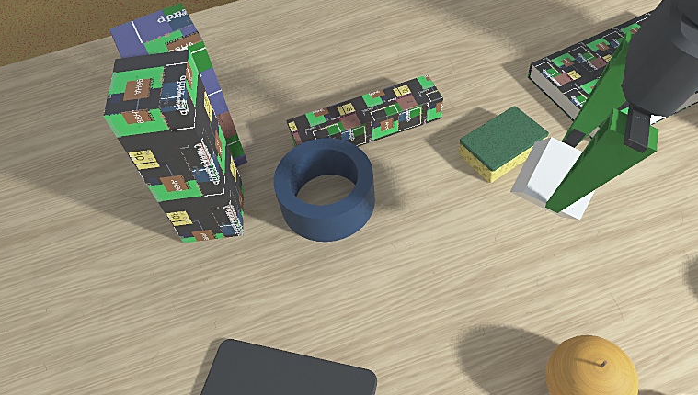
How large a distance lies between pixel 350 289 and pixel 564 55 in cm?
41.1

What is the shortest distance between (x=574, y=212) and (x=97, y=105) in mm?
631

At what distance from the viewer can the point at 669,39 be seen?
331 millimetres

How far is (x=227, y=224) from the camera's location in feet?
2.014

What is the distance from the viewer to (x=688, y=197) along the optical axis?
2.024 ft

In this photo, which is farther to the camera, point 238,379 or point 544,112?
point 544,112

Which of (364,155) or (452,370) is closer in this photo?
(452,370)

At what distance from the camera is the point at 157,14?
0.568m

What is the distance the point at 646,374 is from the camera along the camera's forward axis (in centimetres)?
51.6

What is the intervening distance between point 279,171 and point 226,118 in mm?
83

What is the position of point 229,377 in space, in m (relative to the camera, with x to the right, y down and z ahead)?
(-0.113, 0.170, 0.537)

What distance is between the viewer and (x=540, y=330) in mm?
547

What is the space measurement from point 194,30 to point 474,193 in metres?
0.346

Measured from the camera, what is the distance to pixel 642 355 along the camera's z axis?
1.725 feet

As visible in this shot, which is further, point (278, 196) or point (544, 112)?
point (544, 112)

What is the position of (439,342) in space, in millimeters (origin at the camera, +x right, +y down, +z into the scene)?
(87, 139, 548)

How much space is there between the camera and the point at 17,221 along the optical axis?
0.672 metres
